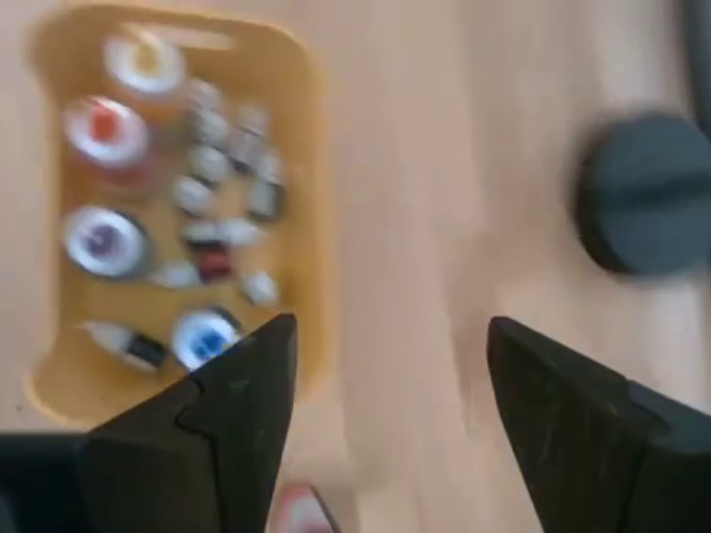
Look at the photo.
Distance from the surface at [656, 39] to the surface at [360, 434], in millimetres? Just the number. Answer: 451
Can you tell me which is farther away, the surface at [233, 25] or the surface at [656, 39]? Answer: surface at [656, 39]
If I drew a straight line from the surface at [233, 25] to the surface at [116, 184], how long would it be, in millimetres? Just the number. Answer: 116
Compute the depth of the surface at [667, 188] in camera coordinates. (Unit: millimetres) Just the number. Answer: 407
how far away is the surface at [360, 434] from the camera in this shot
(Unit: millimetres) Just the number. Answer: 336
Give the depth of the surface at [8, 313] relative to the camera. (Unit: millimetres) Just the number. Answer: 274
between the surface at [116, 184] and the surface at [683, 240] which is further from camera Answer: surface at [683, 240]
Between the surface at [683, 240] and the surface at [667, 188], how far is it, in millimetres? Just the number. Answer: 47
